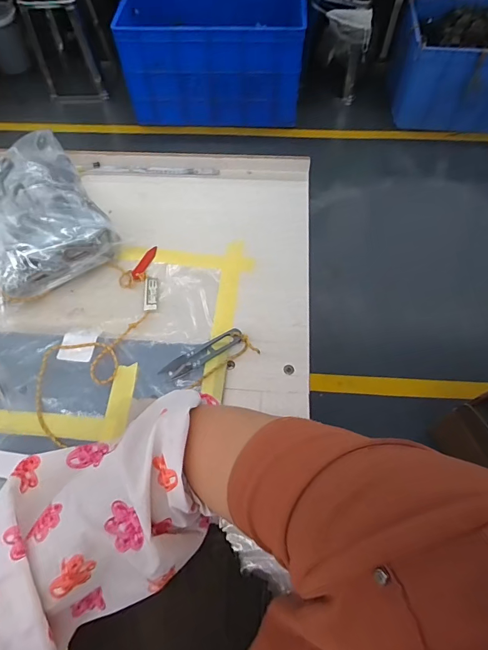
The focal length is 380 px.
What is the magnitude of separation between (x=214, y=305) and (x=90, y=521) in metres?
0.28

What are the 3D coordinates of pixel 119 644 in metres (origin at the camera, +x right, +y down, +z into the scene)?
(-0.092, 0.237, 0.282)

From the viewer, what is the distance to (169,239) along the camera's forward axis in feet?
1.76

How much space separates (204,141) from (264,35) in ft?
2.24

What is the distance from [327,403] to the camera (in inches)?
54.11

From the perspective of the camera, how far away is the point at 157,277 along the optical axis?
19.77 inches

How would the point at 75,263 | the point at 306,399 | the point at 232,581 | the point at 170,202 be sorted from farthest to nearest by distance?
1. the point at 170,202
2. the point at 75,263
3. the point at 306,399
4. the point at 232,581

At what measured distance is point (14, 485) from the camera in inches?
11.59

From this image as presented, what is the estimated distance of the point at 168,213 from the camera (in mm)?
554

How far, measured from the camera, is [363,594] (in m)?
0.16

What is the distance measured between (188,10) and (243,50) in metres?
0.44

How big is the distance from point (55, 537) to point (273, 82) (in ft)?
6.63

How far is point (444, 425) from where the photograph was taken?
1.07 meters

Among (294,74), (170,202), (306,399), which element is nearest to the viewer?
(306,399)

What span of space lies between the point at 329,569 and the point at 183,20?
92.28 inches

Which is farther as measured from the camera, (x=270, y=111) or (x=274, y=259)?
(x=270, y=111)

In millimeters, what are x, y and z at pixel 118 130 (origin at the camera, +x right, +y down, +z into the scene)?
(-737, -1142, 2237)

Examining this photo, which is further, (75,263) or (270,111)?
(270,111)

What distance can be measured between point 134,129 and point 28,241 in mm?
2115

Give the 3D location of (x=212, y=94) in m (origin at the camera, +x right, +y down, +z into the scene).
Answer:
(-0.152, -1.112, 1.836)

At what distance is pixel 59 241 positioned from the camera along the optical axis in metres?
0.46

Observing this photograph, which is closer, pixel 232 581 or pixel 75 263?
pixel 232 581

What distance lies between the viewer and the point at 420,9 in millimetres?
1782
